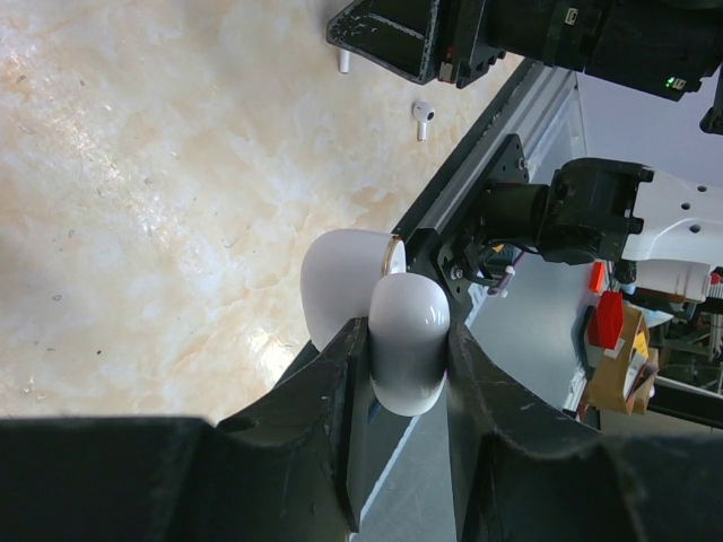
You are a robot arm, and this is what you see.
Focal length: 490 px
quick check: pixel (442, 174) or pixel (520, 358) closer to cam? pixel (442, 174)
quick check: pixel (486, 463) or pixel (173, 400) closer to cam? pixel (486, 463)
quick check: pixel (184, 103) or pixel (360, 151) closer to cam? pixel (184, 103)
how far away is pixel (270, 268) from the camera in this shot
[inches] 12.2in
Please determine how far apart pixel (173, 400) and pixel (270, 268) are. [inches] 3.6in
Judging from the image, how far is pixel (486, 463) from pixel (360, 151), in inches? 12.4in
